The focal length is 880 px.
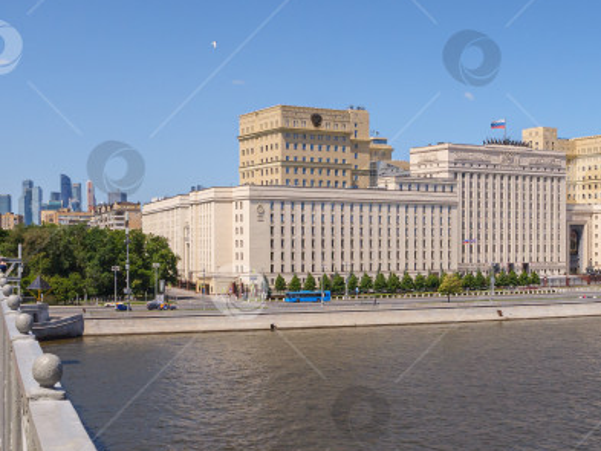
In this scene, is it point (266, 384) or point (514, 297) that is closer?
point (266, 384)

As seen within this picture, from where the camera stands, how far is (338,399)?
26.6 metres

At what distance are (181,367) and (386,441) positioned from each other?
15580 mm

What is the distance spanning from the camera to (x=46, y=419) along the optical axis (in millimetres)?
3746

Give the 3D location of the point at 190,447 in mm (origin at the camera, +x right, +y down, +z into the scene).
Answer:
(-2541, 5135, 20571)

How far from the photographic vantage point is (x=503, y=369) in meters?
33.5

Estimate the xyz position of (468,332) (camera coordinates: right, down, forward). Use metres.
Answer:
(9.80, 6.23, 50.93)

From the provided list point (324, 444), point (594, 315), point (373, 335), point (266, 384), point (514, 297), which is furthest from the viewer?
point (514, 297)

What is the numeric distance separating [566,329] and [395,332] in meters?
10.7

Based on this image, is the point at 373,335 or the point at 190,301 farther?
the point at 190,301

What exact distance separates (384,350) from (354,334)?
9560 millimetres

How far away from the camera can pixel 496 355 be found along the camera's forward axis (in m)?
38.3

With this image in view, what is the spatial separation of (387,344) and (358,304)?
1559 centimetres

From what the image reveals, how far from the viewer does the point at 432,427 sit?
22417mm

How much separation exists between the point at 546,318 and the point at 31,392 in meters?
58.5

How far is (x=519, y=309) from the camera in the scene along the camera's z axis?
5956cm

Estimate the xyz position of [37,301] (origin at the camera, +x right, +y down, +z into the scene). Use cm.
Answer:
(-1634, 475, 5521)

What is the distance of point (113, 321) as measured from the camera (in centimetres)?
4744

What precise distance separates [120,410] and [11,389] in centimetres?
2028

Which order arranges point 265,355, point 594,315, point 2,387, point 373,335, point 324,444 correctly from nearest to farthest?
point 2,387 < point 324,444 < point 265,355 < point 373,335 < point 594,315

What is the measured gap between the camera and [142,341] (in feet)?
147

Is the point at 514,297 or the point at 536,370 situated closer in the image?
the point at 536,370

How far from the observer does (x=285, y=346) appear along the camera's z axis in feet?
141
